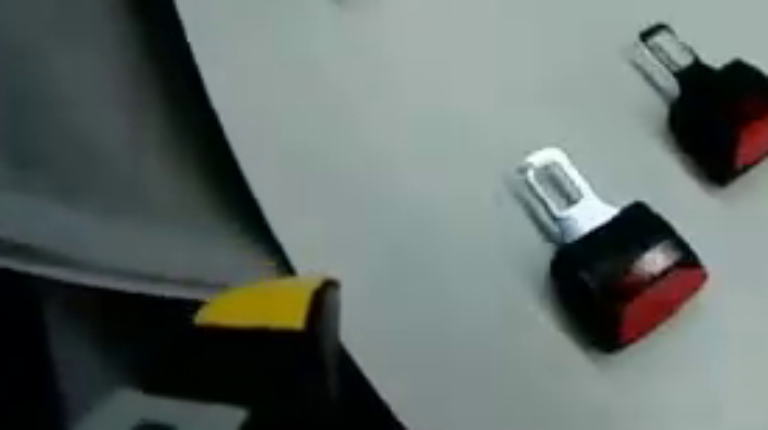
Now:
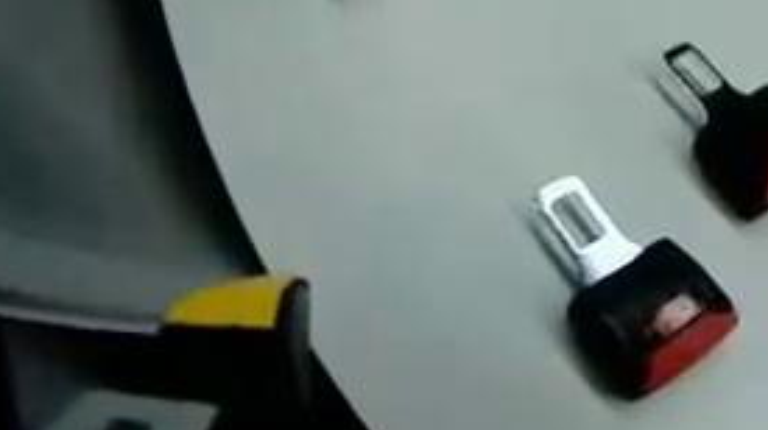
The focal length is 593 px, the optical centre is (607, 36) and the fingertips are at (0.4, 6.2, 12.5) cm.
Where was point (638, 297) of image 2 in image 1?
[613, 255]
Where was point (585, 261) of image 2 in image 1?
[565, 222]
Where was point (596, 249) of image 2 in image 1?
[575, 212]
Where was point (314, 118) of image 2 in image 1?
[320, 108]
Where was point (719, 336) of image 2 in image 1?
[690, 291]
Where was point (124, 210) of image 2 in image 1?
[152, 183]
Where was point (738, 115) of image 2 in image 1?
[708, 88]
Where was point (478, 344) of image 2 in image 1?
[468, 302]
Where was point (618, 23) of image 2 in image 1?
[597, 11]
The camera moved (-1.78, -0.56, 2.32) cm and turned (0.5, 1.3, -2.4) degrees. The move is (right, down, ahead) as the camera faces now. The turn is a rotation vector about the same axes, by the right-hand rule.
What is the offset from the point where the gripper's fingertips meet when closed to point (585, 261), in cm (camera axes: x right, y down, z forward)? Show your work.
In image 1: (565, 222)
Lens distortion: small
With the camera's turn undone = (565, 222) rotated by (-0.5, -1.3, 2.4) degrees = (543, 226)
Shift in x = 543 − 585 = -42 px
Pixels from centre = 543 − 607 = -64 px
Depth = (focal length × move right − pixels from centre × move ahead) ÷ shift = (593 × (-1.78) − (-64) × 2.32) ÷ (-42) = (-1055.54 − (-148.48)) ÷ (-42) = -907.06 ÷ (-42) = 21.6 cm
Right of the camera ≈ -0.9 cm
Down from the camera ≈ 8.7 cm
Offset = (right, down, depth) − fingertips = (-0.9, 8.7, 21.6) − (0.4, 6.2, 12.5) = (-1.3, 2.5, 9.1) cm
Between the fingers? no
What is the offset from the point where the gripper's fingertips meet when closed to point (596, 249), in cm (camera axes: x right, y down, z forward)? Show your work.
In image 1: (575, 212)
Lens distortion: small
With the camera's turn undone = (575, 212) rotated by (-0.5, -1.3, 2.4) degrees = (554, 216)
Shift in x = 554 − 596 = -42 px
Pixels from centre = 554 − 607 = -53 px
Depth = (focal length × move right − pixels from centre × move ahead) ÷ shift = (593 × (-1.78) − (-53) × 2.32) ÷ (-42) = (-1055.54 − (-122.96)) ÷ (-42) = -932.58 ÷ (-42) = 22.2 cm
Right of the camera ≈ -0.5 cm
Down from the camera ≈ 8.4 cm
Offset = (right, down, depth) − fingertips = (-0.5, 8.4, 22.2) − (0.4, 6.2, 12.5) = (-0.9, 2.2, 9.7) cm
Between the fingers? no
